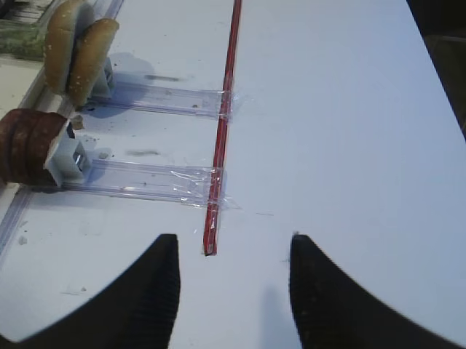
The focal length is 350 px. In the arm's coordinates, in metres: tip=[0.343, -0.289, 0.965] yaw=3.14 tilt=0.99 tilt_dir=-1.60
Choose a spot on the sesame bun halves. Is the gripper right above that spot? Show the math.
Sesame bun halves: pixel (79, 45)
Spot straight below the gripper: (221, 330)
Gap right in the picture ≈ -0.132 m
Gap up in the picture ≈ 0.219 m
Picture right, in the arm's axes = (cos(yaw), sin(yaw)) = (cos(3.14), sin(3.14)) = (-1.000, 0.002)
Picture up, in the arm's axes = (-sin(yaw), cos(yaw)) = (-0.002, -1.000)
Move = gap right · picture right + gap up · picture up = -0.132 · (-1.000, 0.002) + 0.219 · (-0.002, -1.000) = (0.132, -0.219) m
New position = tip + move = (0.343, -0.289) + (0.132, -0.219) = (0.475, -0.508) m
Length of the move = √(0.132² + (-0.219)²) = 0.256 m
Lined up (within 0.02 m)? 0.256 ≥ 0.02, so no
